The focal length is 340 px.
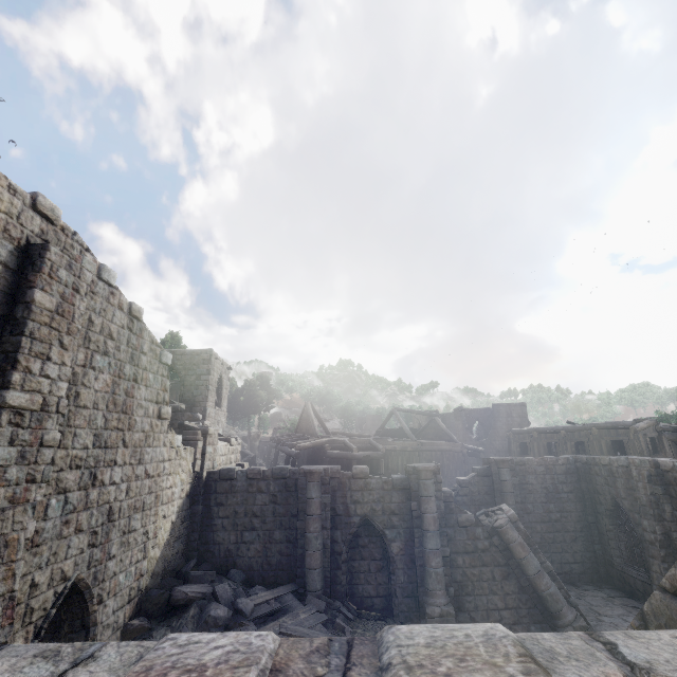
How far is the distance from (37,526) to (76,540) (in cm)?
132

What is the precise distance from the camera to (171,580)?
1180cm

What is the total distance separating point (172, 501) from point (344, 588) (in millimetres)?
7372

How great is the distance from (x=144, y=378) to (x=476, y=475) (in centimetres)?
1730

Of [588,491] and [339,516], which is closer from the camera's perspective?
[339,516]

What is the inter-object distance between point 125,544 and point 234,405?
62.0m

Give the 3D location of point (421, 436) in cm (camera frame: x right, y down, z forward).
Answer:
(931, 1097, 3794)

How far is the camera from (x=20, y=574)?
20.5 ft

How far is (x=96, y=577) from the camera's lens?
28.1ft

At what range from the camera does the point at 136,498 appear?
406 inches

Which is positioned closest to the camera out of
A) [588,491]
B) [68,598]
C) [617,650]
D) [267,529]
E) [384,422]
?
[617,650]

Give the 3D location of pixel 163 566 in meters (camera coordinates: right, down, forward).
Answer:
(-5.99, 7.80, 11.58)

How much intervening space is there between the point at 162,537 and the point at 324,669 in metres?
13.1

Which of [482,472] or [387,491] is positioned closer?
[387,491]

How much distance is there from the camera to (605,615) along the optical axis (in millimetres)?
13828

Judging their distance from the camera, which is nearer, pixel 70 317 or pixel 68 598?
pixel 70 317

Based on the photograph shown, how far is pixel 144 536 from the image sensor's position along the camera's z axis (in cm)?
1062

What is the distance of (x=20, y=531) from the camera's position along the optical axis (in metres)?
6.18

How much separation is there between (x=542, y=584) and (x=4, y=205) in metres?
19.3

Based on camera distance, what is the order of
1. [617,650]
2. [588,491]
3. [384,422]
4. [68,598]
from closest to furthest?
[617,650] → [68,598] → [588,491] → [384,422]

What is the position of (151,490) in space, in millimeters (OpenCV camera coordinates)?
(-6123, 4978, 11102)

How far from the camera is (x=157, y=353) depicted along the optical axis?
1165cm

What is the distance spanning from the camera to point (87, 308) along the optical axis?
8500 millimetres
